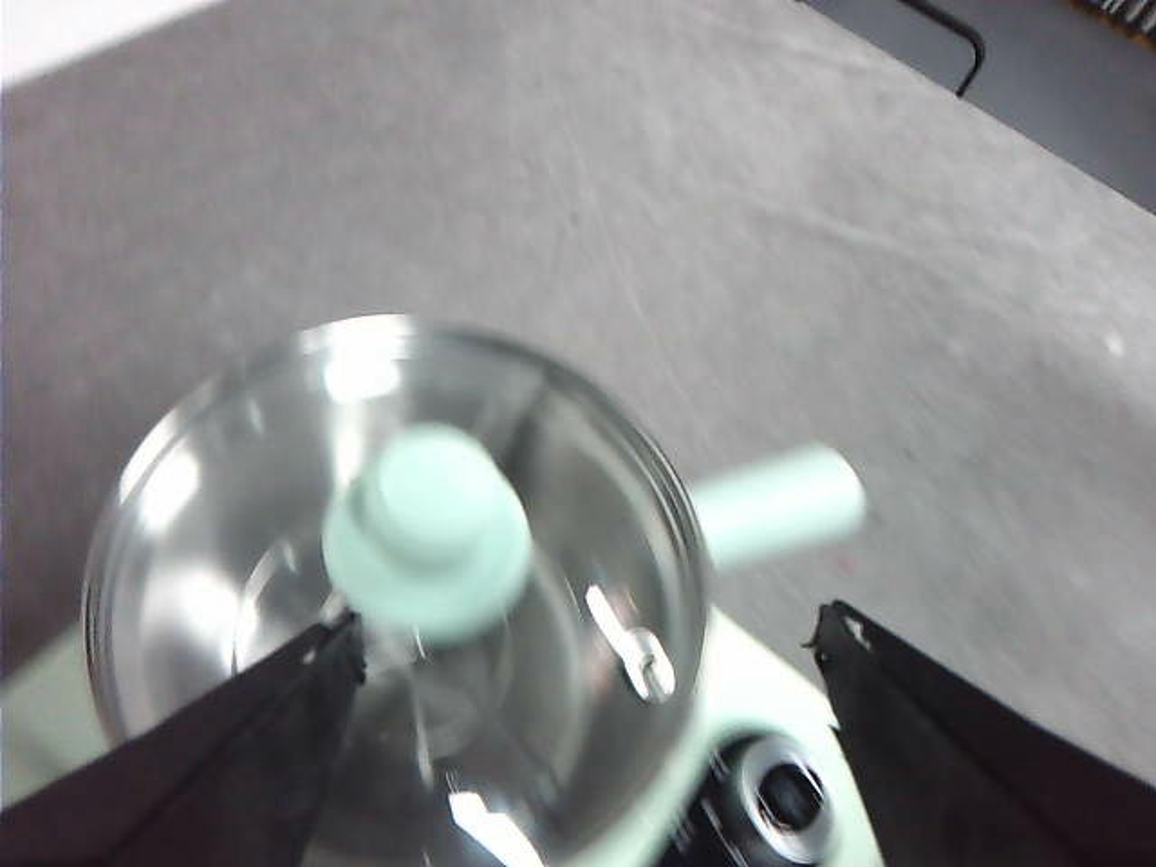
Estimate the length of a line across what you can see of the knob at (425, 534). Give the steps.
Physical span ≈ 4.9 cm
Endpoints: (361, 472), (505, 611)
Span in the image = sqrt((505 - 361)^2 + (611 - 472)^2) = 200 px
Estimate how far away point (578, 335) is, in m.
0.467
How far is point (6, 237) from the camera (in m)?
0.417
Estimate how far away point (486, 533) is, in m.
0.193
